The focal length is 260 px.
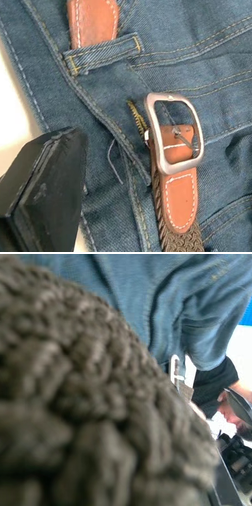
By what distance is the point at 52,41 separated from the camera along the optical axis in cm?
11.2

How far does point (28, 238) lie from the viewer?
62mm

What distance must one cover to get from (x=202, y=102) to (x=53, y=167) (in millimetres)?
87

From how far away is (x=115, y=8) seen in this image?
12.0 centimetres

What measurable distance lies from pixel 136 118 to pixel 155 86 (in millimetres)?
20

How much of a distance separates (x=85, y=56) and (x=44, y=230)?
7.3 cm

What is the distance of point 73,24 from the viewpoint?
0.11m

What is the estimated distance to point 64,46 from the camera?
0.11 meters

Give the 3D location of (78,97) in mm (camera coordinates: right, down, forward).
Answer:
(-20, -12, 111)

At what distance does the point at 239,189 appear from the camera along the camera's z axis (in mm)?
133

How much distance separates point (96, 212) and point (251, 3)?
0.15m

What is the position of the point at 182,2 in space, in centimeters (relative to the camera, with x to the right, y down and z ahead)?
(3.2, -7.1, 14.5)

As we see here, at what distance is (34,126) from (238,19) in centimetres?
13.0

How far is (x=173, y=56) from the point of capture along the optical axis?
133mm

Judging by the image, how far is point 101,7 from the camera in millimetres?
116

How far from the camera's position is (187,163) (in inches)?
4.22

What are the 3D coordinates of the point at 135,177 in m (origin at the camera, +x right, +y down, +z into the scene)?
(0.004, 0.021, 0.108)

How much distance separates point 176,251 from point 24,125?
7.8cm
